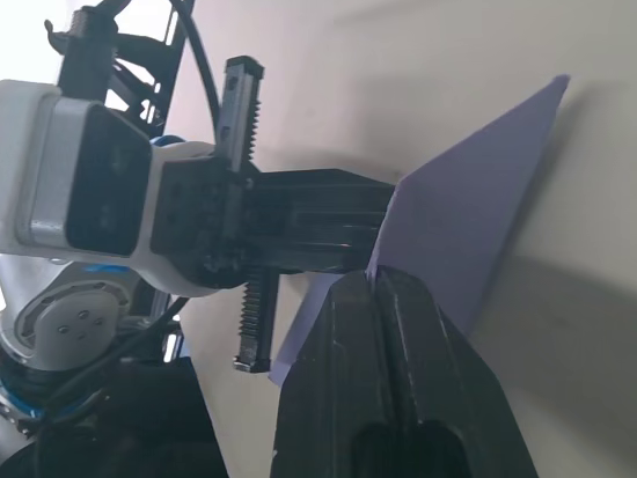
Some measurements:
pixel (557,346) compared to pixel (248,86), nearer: pixel (557,346)
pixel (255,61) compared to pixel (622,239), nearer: pixel (622,239)
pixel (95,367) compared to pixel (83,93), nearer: pixel (83,93)
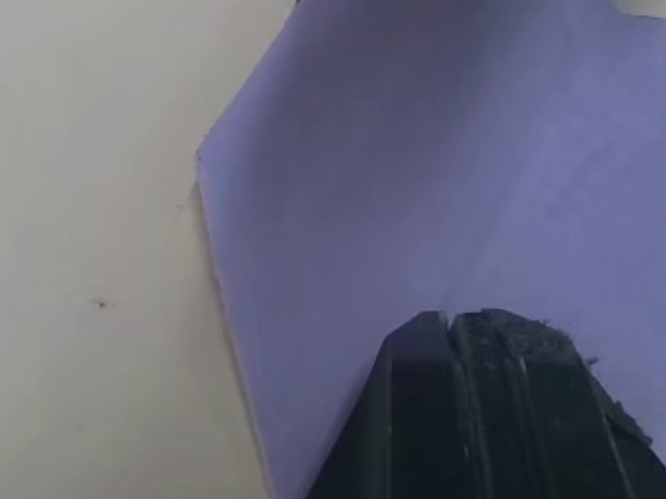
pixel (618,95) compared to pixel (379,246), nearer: pixel (379,246)
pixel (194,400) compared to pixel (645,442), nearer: pixel (645,442)
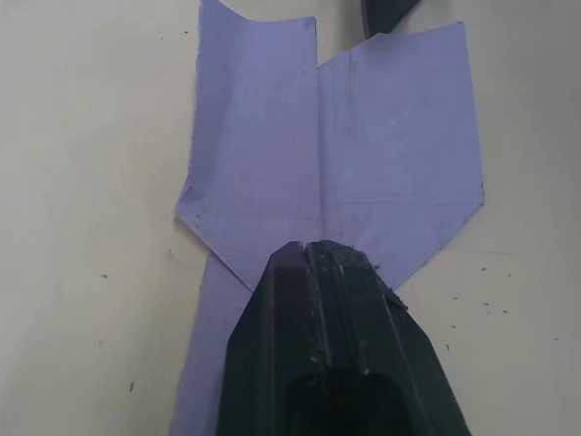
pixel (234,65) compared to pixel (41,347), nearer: pixel (41,347)
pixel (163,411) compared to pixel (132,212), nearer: pixel (163,411)
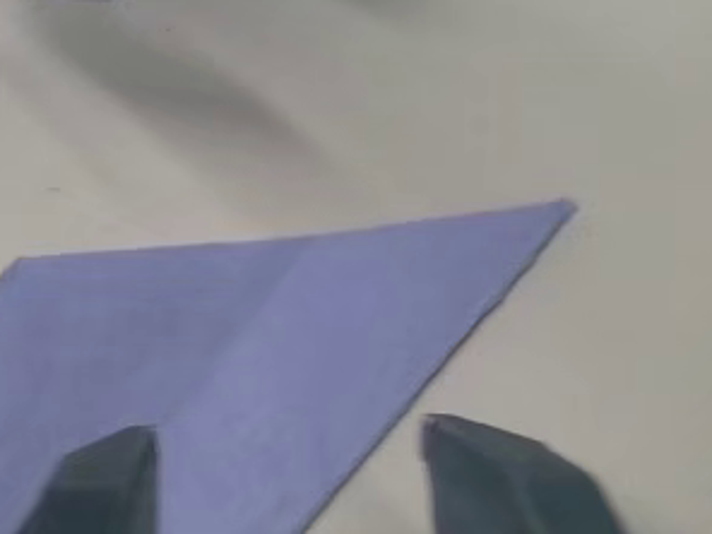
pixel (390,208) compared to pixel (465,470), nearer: pixel (465,470)
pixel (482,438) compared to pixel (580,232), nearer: pixel (482,438)
